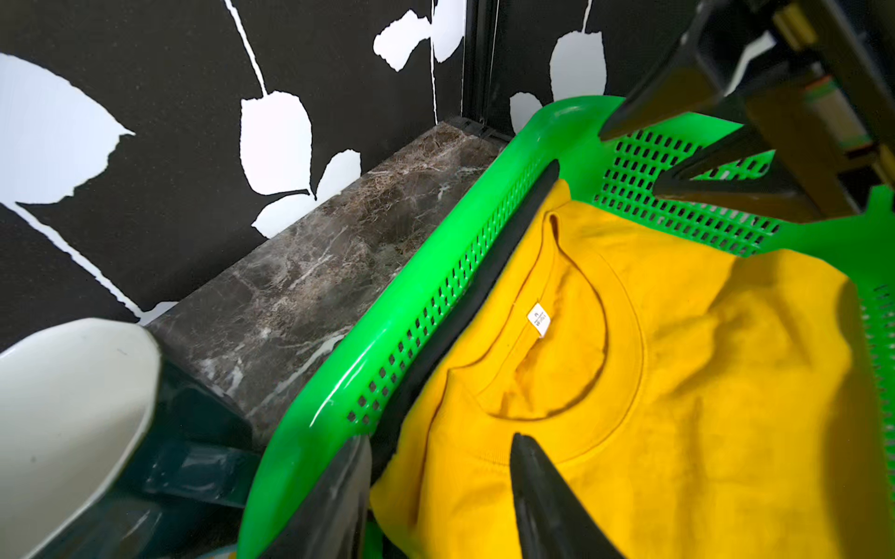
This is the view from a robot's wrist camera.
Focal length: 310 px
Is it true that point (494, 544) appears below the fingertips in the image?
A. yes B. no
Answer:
A
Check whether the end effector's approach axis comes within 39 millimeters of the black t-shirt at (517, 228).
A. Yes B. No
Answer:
B
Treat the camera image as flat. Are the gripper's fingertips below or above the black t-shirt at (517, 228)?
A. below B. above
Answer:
A
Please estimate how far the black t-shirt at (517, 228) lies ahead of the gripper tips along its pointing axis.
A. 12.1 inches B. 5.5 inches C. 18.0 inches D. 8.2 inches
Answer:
B
